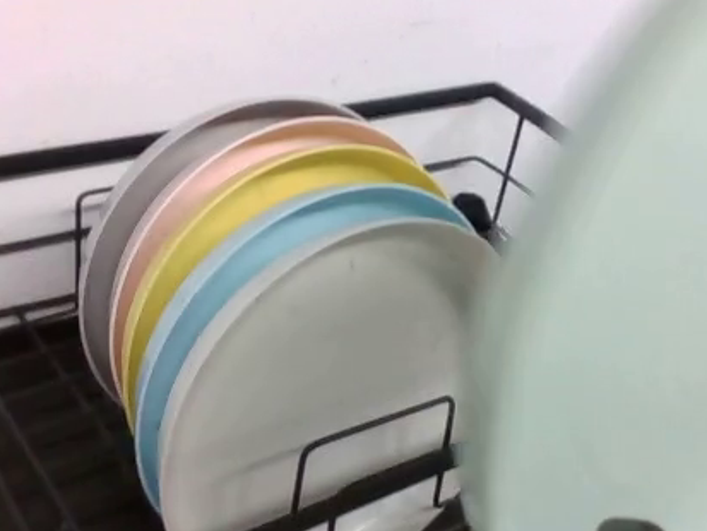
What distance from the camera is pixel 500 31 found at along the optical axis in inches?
28.25

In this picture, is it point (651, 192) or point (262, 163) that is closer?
point (651, 192)

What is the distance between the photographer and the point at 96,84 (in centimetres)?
57.9

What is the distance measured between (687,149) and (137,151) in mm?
426

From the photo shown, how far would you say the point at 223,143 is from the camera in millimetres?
489

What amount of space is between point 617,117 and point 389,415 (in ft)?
0.907

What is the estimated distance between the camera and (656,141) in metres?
0.225

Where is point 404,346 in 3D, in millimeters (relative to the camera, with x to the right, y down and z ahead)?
(24, 38, 474)

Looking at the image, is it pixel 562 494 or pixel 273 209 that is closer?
pixel 562 494

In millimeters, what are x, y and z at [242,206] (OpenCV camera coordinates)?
(-48, -25, 451)

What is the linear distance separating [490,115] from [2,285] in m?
0.350

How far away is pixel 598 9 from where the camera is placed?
75.6 centimetres

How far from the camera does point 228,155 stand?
18.61 inches

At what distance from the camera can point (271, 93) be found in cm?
64.3

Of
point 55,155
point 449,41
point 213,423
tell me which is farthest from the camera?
point 449,41

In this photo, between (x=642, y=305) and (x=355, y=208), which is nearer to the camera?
(x=642, y=305)

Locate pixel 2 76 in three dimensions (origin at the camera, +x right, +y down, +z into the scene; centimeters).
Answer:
(-17.8, -9.6, 54.9)

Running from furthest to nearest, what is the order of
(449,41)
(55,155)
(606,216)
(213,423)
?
(449,41), (55,155), (213,423), (606,216)

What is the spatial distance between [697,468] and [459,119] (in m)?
0.475

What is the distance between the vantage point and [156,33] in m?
0.582

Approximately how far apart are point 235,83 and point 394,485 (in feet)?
0.998

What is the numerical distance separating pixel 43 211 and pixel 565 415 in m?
0.453

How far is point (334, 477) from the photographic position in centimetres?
47.5
